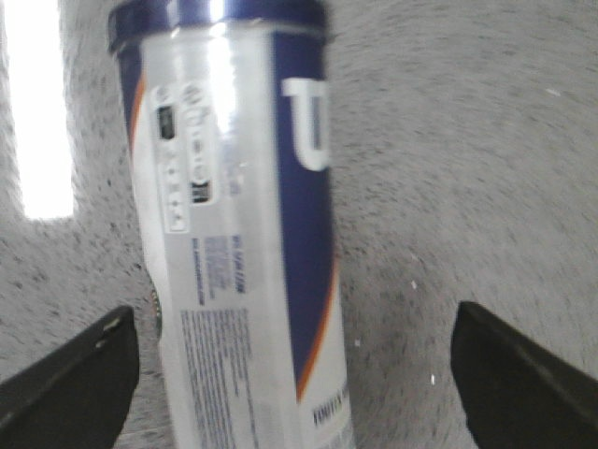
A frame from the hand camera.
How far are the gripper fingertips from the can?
About 6.6 centimeters
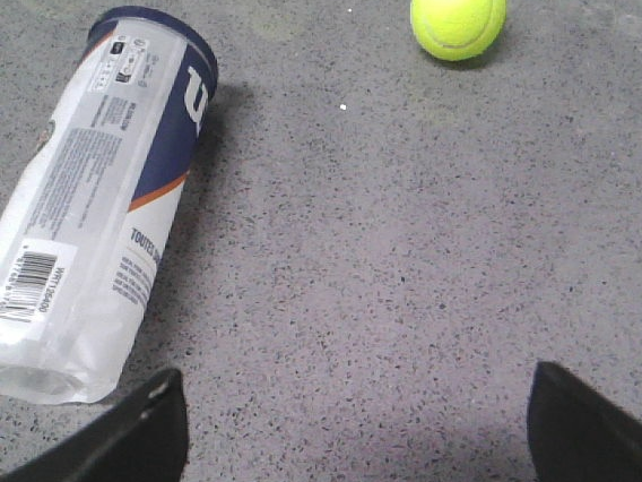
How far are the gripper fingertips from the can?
About 19.5 centimeters
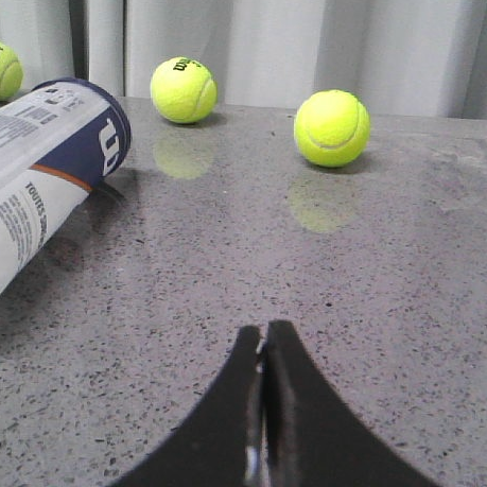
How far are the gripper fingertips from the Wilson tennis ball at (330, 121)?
About 33.8 centimeters
